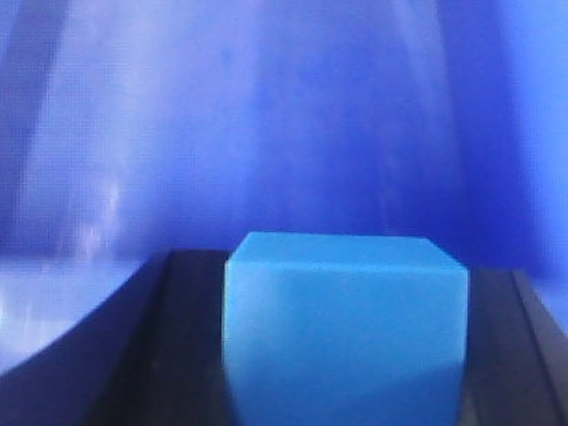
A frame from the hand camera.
1. distance camera point (x=416, y=384)
Its depth is about 3.7 in.
2. What's the distance from my viewpoint to point (x=372, y=353)?
Depth: 3.7 in.
3. What's the depth of point (x=487, y=79) in this frame?
16.4 in, roughly.
4. How much more distant than point (x=212, y=331) is point (x=469, y=168)?
13.5 in behind.
5. How far away from the viewer does point (x=446, y=24) sit?
Its depth is about 19.9 in.
